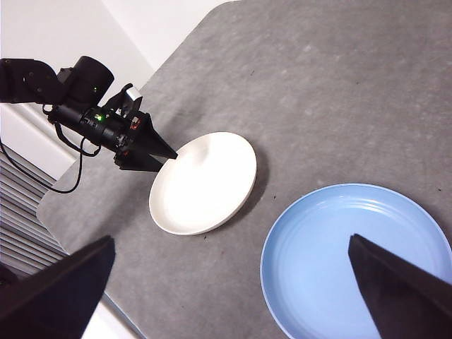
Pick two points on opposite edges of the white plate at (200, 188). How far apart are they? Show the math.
Actual span ≈ 19.4 cm
Opposite edges: (159, 226), (248, 142)
Span in the image = √((248 − 159)² + (226 − 142)²) = 122 px
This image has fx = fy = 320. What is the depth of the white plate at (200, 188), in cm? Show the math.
Distance = focal length × actual span / span in the image = 320 × 19.4 / 122 = 50.9 cm
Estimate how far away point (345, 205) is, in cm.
39.7
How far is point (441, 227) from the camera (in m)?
0.348
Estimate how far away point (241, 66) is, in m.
0.704
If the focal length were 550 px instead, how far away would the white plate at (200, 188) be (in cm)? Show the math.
Distance = focal length × actual span / span in the image = 550 × 19.4 / 122 = 87.5 cm
